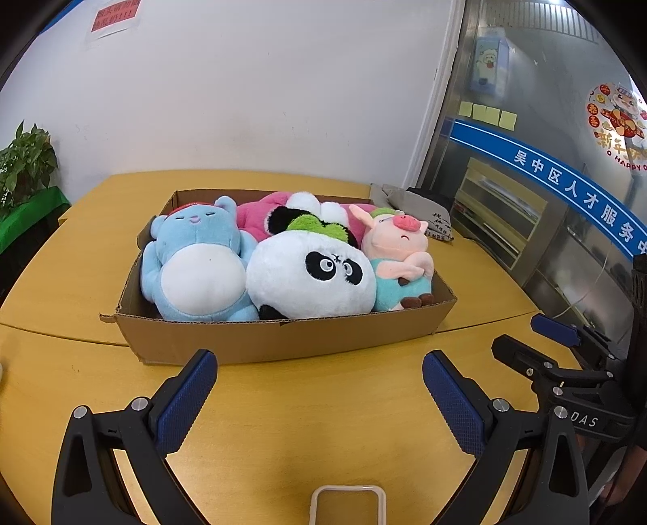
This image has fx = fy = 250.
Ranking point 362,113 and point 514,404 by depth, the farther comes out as point 362,113.
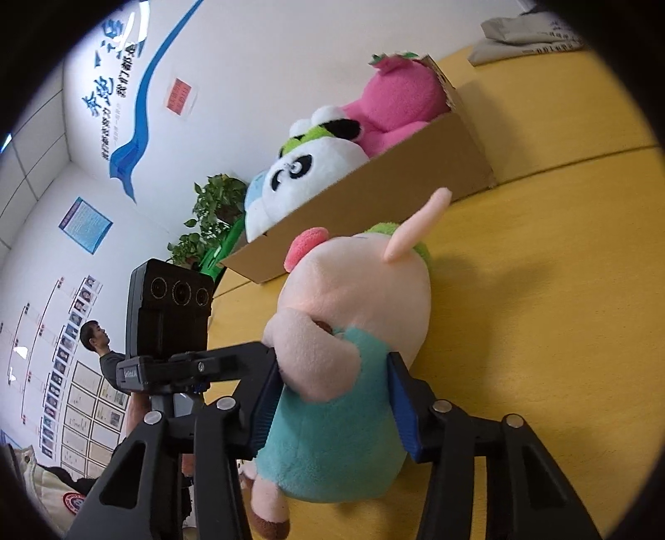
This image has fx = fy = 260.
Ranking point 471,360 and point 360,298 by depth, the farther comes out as point 471,360.
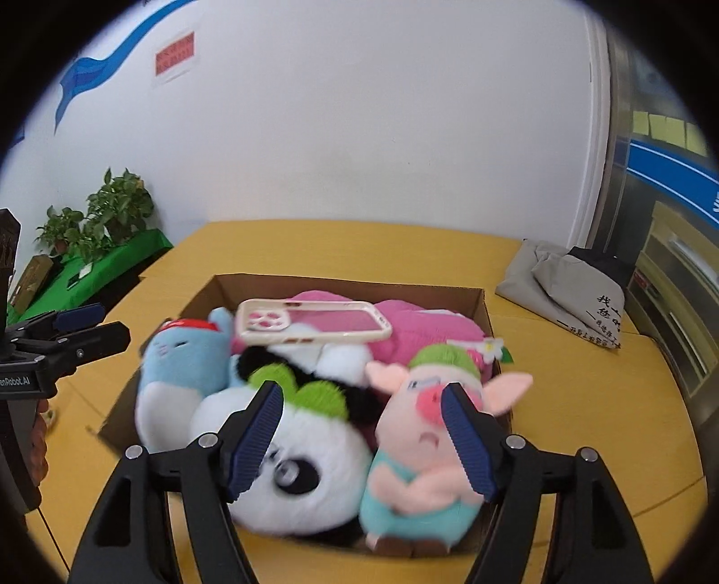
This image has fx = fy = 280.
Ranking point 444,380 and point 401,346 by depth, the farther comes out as point 401,346.
